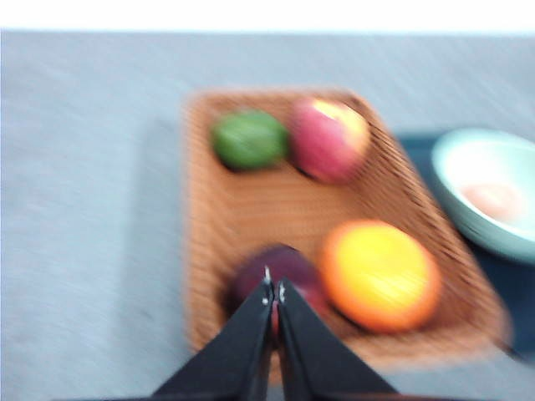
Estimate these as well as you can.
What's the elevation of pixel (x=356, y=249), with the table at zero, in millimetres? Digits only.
68

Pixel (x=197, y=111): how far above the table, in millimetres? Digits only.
65

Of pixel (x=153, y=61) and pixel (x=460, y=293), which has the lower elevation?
pixel (x=153, y=61)

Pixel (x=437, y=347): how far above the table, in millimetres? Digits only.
66

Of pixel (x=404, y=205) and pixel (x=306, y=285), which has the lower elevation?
pixel (x=404, y=205)

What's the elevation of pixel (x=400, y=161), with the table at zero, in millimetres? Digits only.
61

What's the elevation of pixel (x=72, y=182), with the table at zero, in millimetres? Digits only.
0

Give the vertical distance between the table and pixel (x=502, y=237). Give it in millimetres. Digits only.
49

